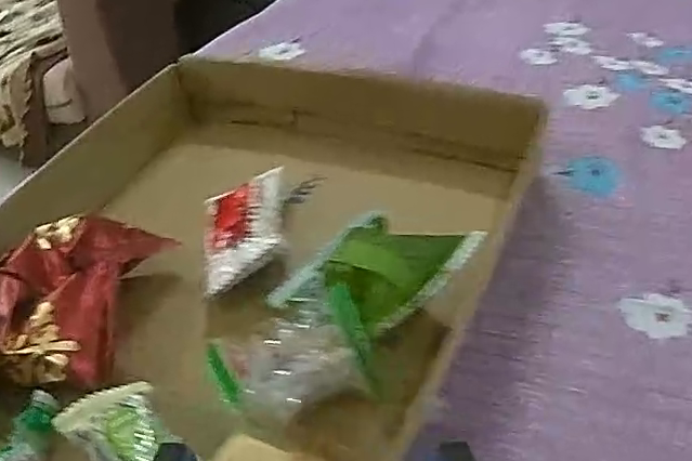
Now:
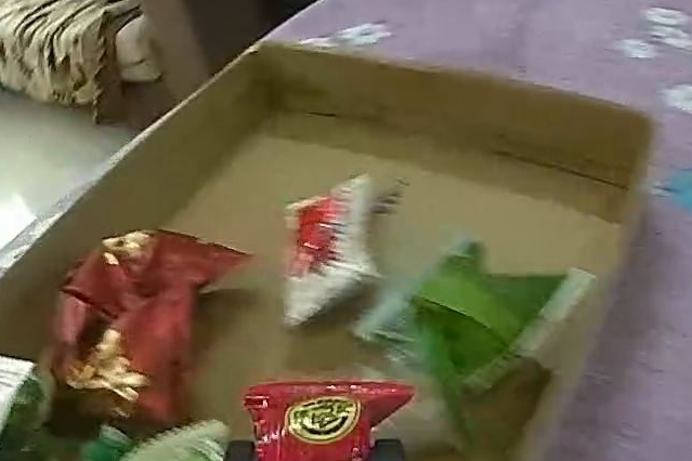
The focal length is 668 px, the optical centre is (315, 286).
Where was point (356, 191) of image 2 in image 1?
[272, 179]
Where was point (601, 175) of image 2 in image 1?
[499, 163]
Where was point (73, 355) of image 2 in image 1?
[7, 327]
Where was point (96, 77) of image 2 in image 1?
[23, 119]
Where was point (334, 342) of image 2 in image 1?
[250, 312]
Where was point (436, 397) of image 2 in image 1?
[345, 346]
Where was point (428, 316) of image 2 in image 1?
[337, 278]
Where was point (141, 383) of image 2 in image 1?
[71, 349]
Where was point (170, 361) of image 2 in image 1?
[98, 330]
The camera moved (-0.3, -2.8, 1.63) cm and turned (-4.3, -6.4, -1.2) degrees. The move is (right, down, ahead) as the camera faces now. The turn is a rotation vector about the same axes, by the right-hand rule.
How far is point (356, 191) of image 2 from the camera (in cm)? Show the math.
In image 1: (272, 179)
Lens distortion: small
Without the rotation = (272, 179) rotated by (4.3, 6.4, 1.2) degrees = (349, 127)
Shift in y = 127 − 191 = -64 px
Pixels from centre = 127 − 286 = -159 px
Depth = (focal length × move down − pixels from centre × move ahead) ÷ shift = (668 × (-2.8) − (-159) × 1.63) ÷ (-64) = (-1870.4 − (-259.17)) ÷ (-64) = -1611.23 ÷ (-64) = 25.2 cm
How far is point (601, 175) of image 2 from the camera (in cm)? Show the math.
In image 1: (499, 163)
Lens distortion: too large to triangulate
Depth by eye ≈ 24.8 cm
